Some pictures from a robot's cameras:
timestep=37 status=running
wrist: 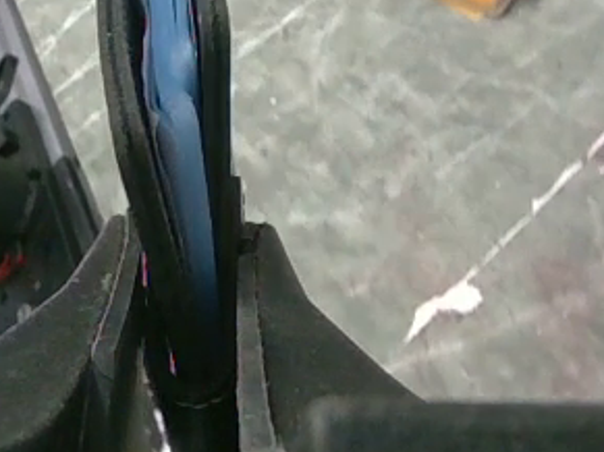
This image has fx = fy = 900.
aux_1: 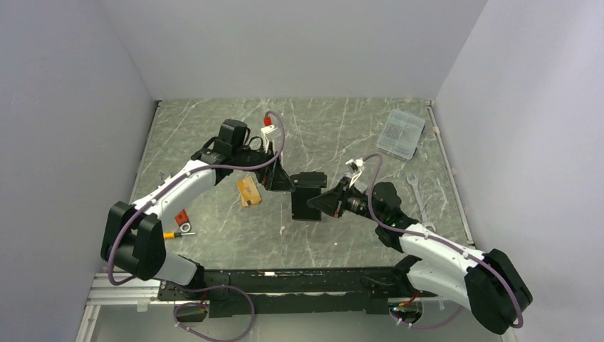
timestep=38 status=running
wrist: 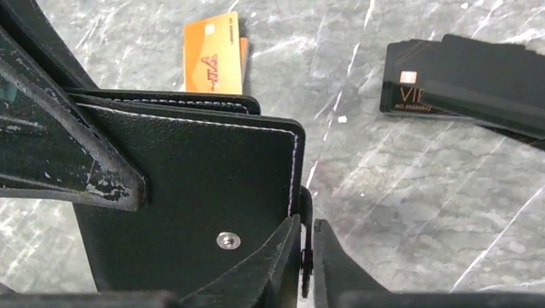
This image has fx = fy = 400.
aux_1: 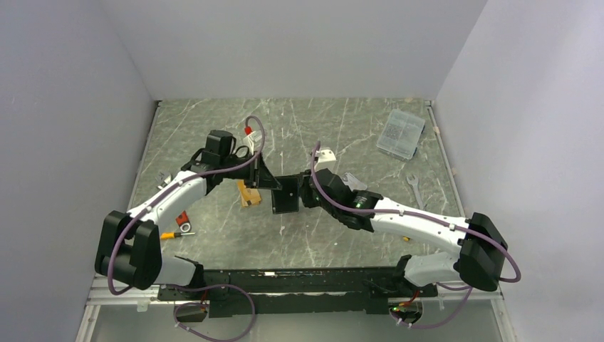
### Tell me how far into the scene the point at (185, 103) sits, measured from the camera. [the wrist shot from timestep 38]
The point at (185, 103) appears at a camera distance of 140 mm.

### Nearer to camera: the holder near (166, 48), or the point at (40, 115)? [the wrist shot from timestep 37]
In the comparison between the holder near (166, 48) and the point at (40, 115), the closer to the camera is the holder near (166, 48).

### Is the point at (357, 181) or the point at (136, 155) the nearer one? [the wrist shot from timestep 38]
In the comparison between the point at (357, 181) and the point at (136, 155), the closer to the camera is the point at (136, 155).

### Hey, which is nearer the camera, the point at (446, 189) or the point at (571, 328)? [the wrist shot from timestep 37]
Between the point at (446, 189) and the point at (571, 328), the lens is nearest to the point at (571, 328).

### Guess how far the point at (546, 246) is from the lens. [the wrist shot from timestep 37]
Looking through the camera, the point at (546, 246) is about 315 mm away.

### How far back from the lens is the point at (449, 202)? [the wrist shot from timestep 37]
The distance from the camera to the point at (449, 202) is 347 mm.

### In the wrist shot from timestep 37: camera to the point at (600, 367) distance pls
Measured from the camera, the point at (600, 367) is 289 mm away.

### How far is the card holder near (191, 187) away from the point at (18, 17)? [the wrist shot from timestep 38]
The estimated distance from the point at (18, 17) to the card holder near (191, 187) is 76 mm.

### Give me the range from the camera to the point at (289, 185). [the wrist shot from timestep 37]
The z-distance from the camera to the point at (289, 185) is 406 mm.

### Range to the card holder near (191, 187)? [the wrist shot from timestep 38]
The camera is separated from the card holder near (191, 187) by 144 mm.

